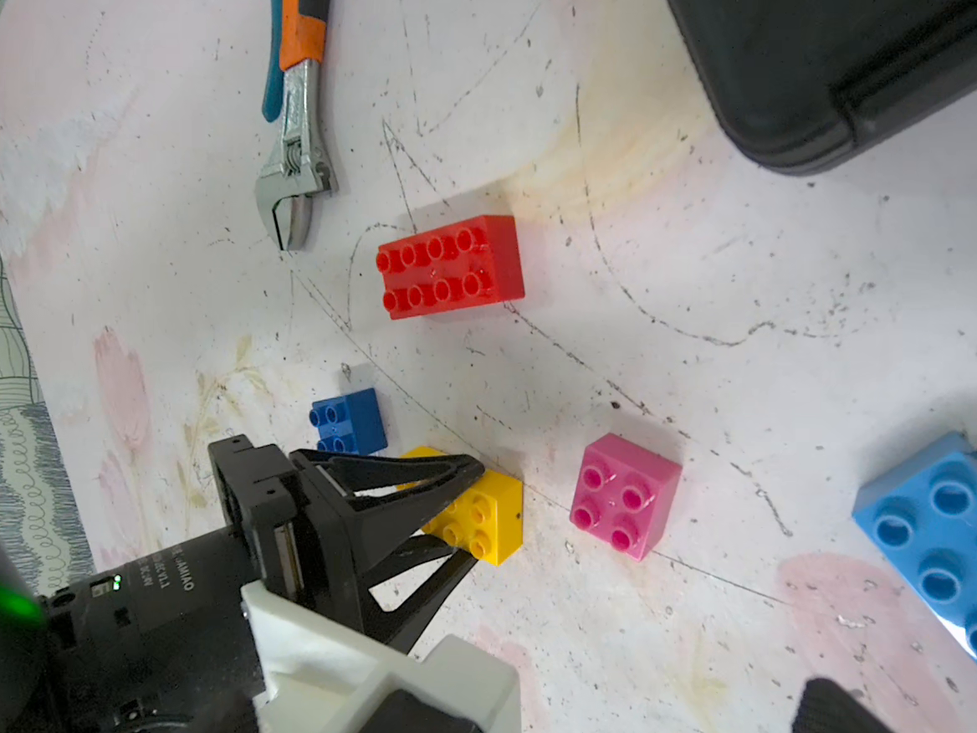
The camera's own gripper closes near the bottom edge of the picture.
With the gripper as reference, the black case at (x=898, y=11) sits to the right.
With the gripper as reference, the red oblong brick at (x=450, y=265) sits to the left.
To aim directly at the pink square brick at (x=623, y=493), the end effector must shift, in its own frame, down.
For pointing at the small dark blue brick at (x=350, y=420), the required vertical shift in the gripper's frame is down.
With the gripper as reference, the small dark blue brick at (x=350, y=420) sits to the left.
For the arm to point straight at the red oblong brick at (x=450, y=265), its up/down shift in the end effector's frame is 0.030 m up.
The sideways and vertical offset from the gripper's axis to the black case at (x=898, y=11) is 0.065 m right and 0.100 m up.
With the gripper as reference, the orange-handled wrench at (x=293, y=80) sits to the left.
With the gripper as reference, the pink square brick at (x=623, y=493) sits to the right.
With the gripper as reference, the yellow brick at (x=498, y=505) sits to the left.
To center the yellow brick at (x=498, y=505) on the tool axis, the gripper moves 0.011 m left and 0.059 m down.
